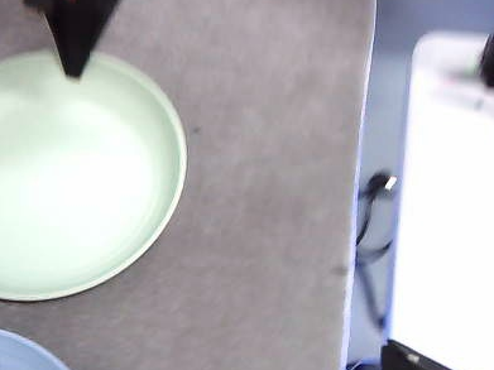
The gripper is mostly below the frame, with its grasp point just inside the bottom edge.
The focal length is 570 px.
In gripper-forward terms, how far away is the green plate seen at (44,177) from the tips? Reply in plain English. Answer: That'd be 318 millimeters.
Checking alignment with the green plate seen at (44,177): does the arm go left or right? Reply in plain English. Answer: From what I can see, left.
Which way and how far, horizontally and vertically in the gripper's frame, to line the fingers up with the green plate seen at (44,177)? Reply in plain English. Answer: Move 112 millimeters left and 33 millimeters down.
